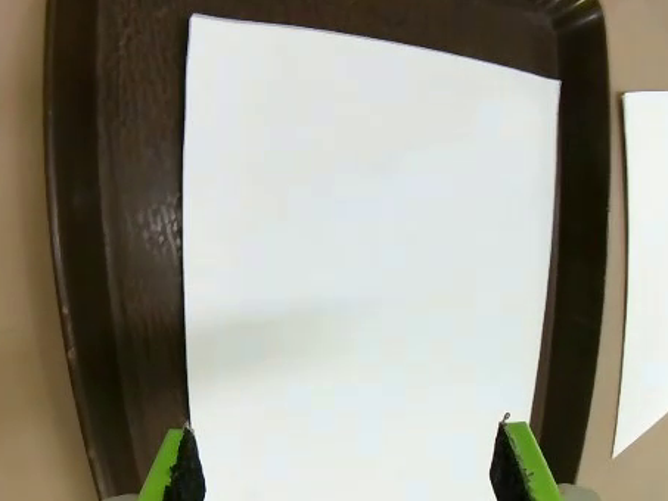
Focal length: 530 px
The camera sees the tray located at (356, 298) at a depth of 248mm.
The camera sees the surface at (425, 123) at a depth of 252mm.
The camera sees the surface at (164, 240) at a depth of 205mm.
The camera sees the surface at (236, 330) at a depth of 224mm.
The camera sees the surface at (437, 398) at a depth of 280mm.
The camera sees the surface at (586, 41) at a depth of 278mm.
